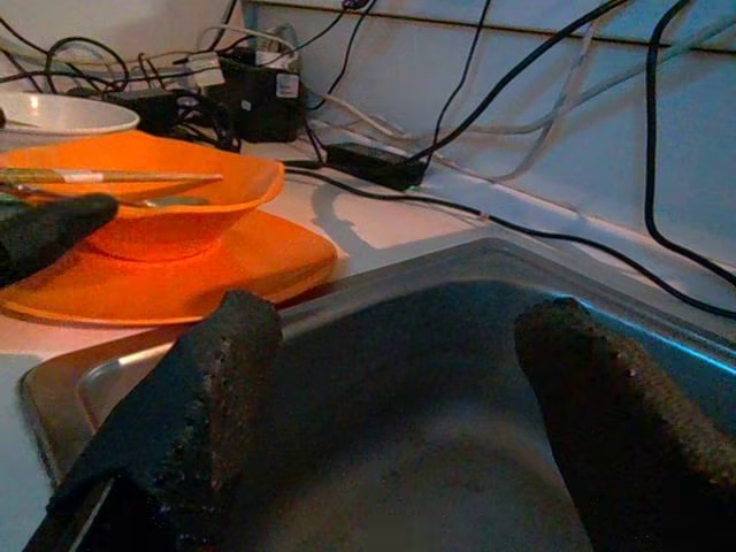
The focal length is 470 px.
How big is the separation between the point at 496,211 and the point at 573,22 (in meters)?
0.200

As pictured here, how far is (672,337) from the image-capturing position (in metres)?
0.349

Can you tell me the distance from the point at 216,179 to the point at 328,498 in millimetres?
277

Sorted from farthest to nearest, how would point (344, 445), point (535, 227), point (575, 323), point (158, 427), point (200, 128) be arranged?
1. point (200, 128)
2. point (535, 227)
3. point (344, 445)
4. point (575, 323)
5. point (158, 427)

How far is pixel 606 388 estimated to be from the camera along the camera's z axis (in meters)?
0.074

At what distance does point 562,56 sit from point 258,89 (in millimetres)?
431

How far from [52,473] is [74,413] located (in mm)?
31

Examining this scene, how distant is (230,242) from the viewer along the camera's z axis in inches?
14.56

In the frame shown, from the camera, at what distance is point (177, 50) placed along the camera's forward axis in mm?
789

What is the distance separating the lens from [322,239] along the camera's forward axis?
1.240 feet

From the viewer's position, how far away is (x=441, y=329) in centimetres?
39.4

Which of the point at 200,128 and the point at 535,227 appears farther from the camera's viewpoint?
the point at 200,128

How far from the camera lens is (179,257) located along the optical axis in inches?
12.98

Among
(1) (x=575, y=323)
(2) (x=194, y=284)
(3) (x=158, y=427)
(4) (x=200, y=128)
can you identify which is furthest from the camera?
(4) (x=200, y=128)

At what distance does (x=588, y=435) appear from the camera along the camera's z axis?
0.077 metres

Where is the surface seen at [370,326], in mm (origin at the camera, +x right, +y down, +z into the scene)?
(4, 41, 342)

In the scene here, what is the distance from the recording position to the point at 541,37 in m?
0.440

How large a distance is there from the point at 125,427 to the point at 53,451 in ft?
0.548

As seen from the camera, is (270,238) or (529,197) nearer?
(270,238)

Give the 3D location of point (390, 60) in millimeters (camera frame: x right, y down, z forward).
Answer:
(32, -273, 599)

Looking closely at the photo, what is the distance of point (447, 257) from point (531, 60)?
7.30 inches

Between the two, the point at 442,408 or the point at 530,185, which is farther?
the point at 530,185

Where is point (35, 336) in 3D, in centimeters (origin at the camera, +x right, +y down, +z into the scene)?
(-17.9, 3.5, 25.0)
